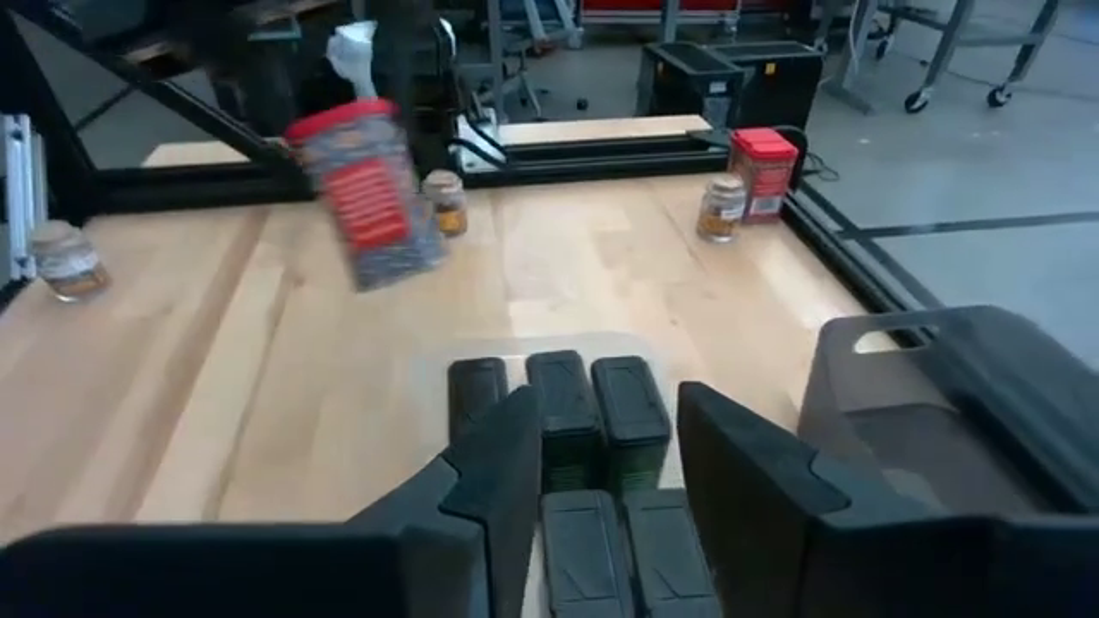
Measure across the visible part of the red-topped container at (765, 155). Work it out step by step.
Actual span ≈ 9.2 cm
Edge pixels: (764, 129), (764, 222)
Span in pixels = 222 − 129 = 93 px
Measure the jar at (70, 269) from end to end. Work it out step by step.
Actual span ≈ 6.5 cm
Edge pixels: (46, 224), (85, 298)
Span in pixels = √((85 − 46)² + (298 − 224)²) = 84 px
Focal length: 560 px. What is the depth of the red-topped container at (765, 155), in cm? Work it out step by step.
Depth = focal length × actual span ÷ span in pixels = 560 × 9.2 ÷ 93 = 55.4 cm
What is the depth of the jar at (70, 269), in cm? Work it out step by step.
Depth = focal length × actual span ÷ span in pixels = 560 × 6.5 ÷ 84 = 43.3 cm
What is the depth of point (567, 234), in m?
0.563
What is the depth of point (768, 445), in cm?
7.8
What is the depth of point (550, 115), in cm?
304.1
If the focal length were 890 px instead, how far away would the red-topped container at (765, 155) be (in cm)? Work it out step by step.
Depth = focal length × actual span ÷ span in pixels = 890 × 9.2 ÷ 93 = 88.0 cm
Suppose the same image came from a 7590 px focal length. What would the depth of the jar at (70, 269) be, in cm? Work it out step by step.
Depth = focal length × actual span ÷ span in pixels = 7590 × 6.5 ÷ 84 = 587.3 cm
